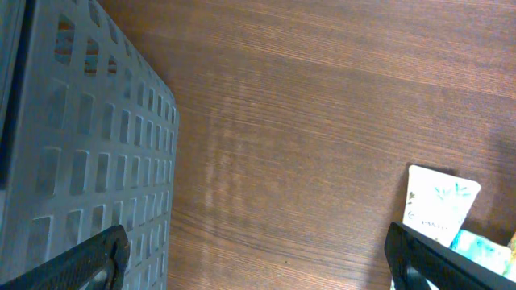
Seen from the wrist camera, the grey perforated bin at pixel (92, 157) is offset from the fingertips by 11cm left.
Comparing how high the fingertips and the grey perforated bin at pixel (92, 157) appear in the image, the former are lower.
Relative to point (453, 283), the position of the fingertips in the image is higher.
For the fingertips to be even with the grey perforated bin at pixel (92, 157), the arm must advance 8cm.
